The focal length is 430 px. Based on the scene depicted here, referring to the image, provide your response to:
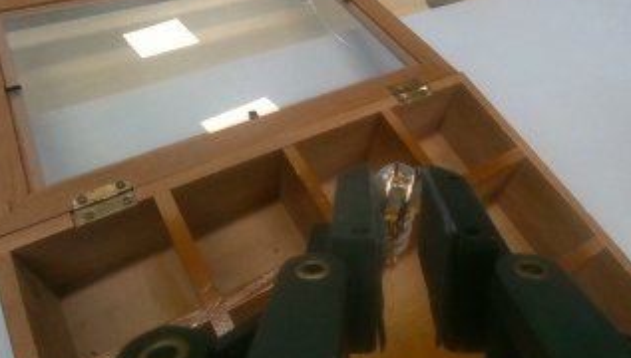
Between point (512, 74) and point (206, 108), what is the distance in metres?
0.25

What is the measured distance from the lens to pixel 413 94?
0.26 meters

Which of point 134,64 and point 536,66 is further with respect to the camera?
point 536,66

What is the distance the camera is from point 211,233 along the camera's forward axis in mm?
248

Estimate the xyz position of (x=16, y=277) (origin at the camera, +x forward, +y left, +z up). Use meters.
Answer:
(0.178, 0.115, -0.038)

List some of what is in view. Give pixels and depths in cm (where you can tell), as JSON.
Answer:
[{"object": "glass lid", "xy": [194, 76]}, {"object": "small shiny metal-and-glass trinket", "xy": [393, 205]}, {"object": "compartmented brown wooden box", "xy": [235, 225], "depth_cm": 25.2}]

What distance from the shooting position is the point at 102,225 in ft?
0.66

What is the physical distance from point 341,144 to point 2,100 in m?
0.18

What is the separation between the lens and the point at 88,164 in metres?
0.26

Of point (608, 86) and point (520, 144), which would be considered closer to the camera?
point (520, 144)

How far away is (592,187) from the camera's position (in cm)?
30.0

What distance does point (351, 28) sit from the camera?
33.9 centimetres

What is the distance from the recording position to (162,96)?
0.29m

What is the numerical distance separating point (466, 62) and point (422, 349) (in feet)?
0.77

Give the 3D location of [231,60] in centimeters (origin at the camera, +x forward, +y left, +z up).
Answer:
(31.5, 5.9, 8.5)

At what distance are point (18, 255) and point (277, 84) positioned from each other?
0.18 meters

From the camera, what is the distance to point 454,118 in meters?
0.28
